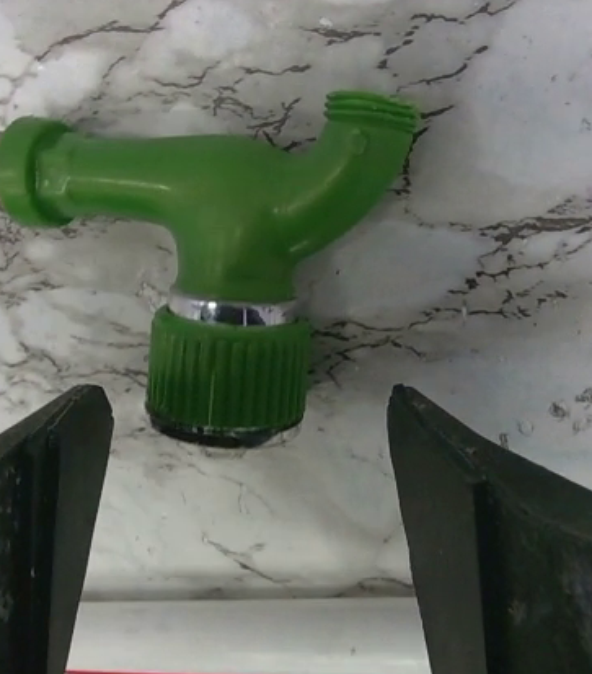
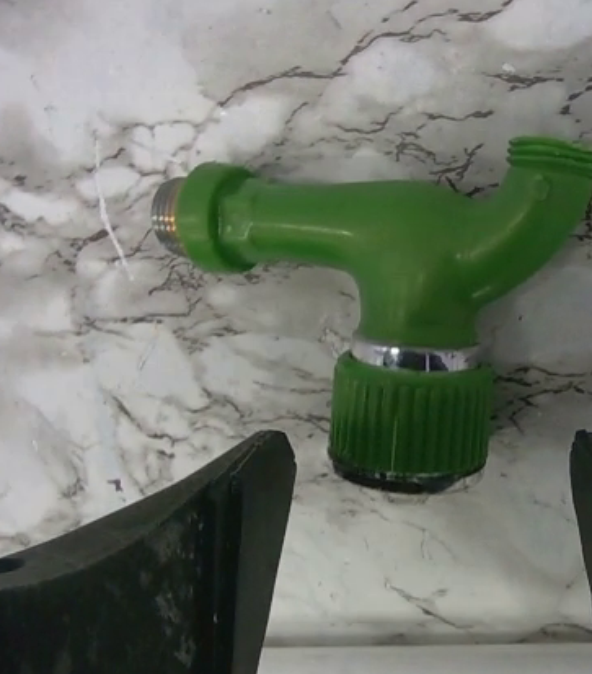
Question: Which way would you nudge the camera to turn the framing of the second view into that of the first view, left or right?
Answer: right

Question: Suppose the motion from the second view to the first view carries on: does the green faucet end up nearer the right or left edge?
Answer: left

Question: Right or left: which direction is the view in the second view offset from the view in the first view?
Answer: left

